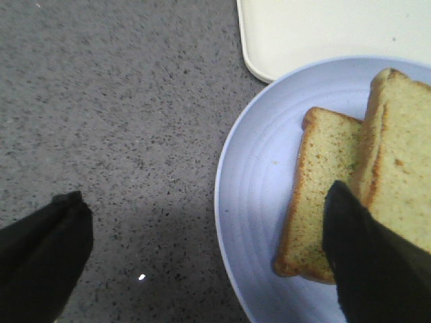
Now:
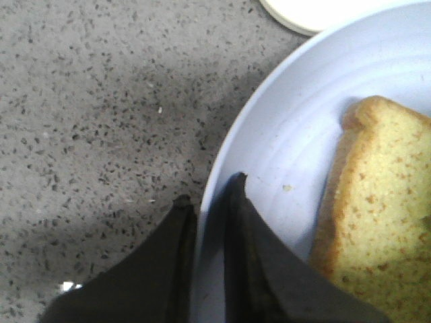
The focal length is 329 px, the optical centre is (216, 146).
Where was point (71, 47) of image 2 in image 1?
[151, 99]
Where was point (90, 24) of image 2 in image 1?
[161, 88]
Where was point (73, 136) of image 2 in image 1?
[152, 141]
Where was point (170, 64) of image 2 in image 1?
[203, 104]
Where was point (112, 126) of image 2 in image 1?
[172, 136]
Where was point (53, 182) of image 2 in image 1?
[140, 165]
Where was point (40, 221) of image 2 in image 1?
[133, 186]
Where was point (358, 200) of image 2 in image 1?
[311, 157]
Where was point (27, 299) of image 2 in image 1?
[124, 228]
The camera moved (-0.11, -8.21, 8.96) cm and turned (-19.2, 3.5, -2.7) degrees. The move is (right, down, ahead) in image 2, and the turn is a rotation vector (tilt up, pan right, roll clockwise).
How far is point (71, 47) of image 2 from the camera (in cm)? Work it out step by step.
Same point in image 1: (151, 99)
Lens distortion: small
Without the rotation = (151, 99) rotated by (19.2, -3.5, 2.7) degrees = (126, -30)
Parallax in y = -30 - 47 = -77 px
Pixels from centre = -30 - 146 = -176 px
Depth = (focal length * move down - pixels from centre * move ahead) / parallax = (329 * (-8.21) - (-176) * 8.96) / (-77) = (-2701.09 - (-1576.96)) / (-77) = -1124.13 / (-77) = 14.6 cm
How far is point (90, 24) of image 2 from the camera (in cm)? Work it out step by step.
Same point in image 1: (161, 88)
Lens distortion: small
Without the rotation = (161, 88) rotated by (19.2, -3.5, 2.7) degrees = (137, -43)
Parallax in y = -43 - 24 = -67 px
Pixels from centre = -43 - 146 = -189 px
Depth = (focal length * move down - pixels from centre * move ahead) / parallax = (329 * (-8.21) - (-189) * 8.96) / (-67) = (-2701.09 - (-1693.44)) / (-67) = -1007.65 / (-67) = 15.0 cm
